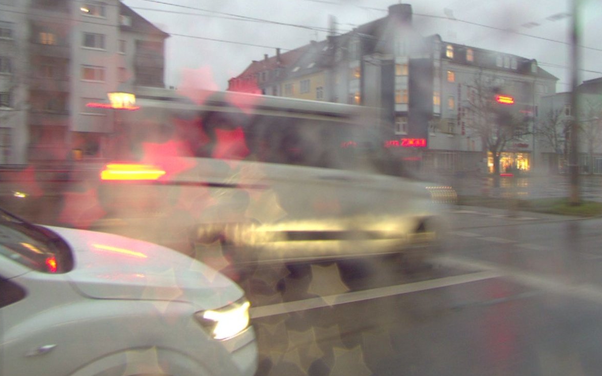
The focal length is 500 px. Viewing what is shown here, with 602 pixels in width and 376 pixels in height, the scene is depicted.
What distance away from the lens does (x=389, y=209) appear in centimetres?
641

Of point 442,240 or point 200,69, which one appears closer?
point 200,69

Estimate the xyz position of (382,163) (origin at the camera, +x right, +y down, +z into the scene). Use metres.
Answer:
(0.98, -0.30, 6.17)

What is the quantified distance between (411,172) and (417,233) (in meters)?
0.76

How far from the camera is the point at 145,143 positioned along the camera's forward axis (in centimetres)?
463

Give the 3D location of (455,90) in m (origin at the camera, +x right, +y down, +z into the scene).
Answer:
(19.86, -12.23, 66.12)

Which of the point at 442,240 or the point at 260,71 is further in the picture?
the point at 442,240

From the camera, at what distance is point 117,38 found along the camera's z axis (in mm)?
47827

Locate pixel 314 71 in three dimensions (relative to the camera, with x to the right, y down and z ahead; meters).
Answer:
(1.82, -15.87, 70.76)

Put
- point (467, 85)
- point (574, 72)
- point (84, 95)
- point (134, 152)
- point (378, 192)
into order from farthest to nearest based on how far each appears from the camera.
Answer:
point (467, 85)
point (84, 95)
point (574, 72)
point (378, 192)
point (134, 152)

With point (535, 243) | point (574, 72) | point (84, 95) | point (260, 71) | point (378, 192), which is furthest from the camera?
point (84, 95)

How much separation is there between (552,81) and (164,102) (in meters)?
84.9

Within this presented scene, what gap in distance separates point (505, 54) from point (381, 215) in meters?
74.5

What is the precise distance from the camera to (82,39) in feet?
130

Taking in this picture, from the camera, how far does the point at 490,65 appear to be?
228 ft

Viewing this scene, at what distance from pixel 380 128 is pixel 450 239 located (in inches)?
69.2

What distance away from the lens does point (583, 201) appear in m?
15.5

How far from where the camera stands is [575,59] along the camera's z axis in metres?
15.2

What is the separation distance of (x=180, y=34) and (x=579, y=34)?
14.4 metres

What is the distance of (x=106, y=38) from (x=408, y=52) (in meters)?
34.7

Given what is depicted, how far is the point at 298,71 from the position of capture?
73075 mm

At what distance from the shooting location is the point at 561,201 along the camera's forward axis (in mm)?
15434
